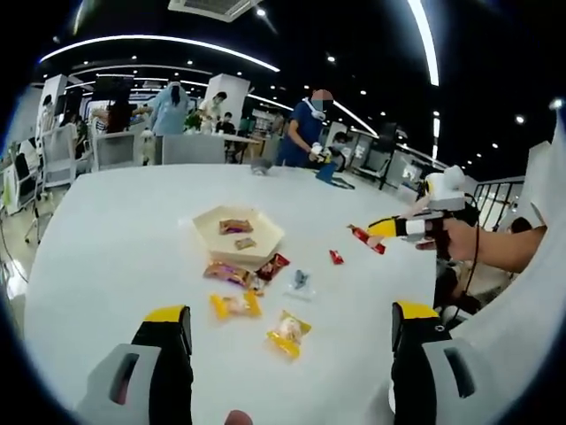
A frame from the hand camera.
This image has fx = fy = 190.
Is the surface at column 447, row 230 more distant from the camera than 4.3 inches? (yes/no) yes
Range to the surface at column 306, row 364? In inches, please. Estimated at 7.9 inches.
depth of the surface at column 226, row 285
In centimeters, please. Around 29.9 centimeters.
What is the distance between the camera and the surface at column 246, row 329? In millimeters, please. Close to 233 millimeters.
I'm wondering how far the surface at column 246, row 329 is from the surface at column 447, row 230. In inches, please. It's about 14.0 inches.
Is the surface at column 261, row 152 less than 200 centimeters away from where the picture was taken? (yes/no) no
